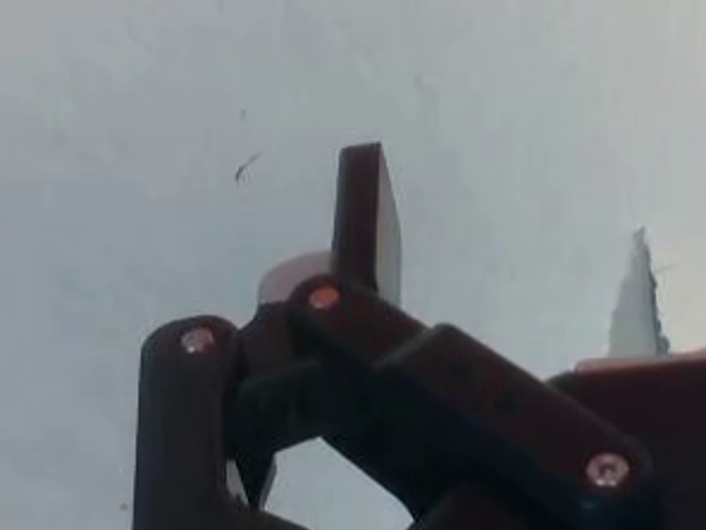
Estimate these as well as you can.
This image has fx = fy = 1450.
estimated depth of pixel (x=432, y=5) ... 50.4 centimeters
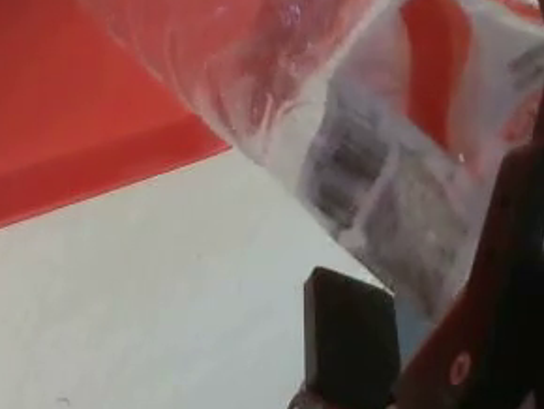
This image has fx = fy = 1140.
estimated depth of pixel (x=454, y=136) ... 22.0 centimeters
